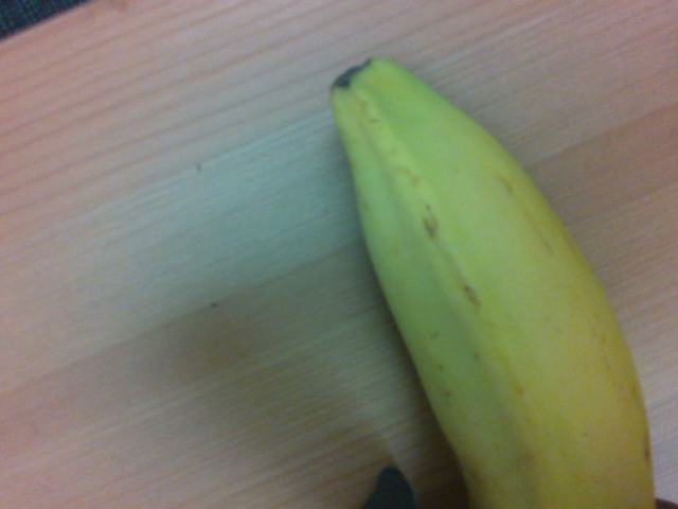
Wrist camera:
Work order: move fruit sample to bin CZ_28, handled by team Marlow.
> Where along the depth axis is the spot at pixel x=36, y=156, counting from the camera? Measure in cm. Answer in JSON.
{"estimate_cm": 12.7}
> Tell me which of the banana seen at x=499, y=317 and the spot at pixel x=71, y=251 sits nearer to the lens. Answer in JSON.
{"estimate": "banana seen at x=499, y=317"}
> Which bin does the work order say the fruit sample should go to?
Bin CZ_28
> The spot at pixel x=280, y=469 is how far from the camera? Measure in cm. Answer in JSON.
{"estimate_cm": 13.5}
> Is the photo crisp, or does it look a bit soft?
It looks a bit soft and grainy, with fine detail blurred.
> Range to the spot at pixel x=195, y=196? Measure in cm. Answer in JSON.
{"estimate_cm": 13.0}
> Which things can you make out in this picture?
A banana, a wooden surface, and a dark rounded tip at the bottom edge
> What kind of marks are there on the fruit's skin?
It has small brown spots and scuffs, some of them along a ridge.
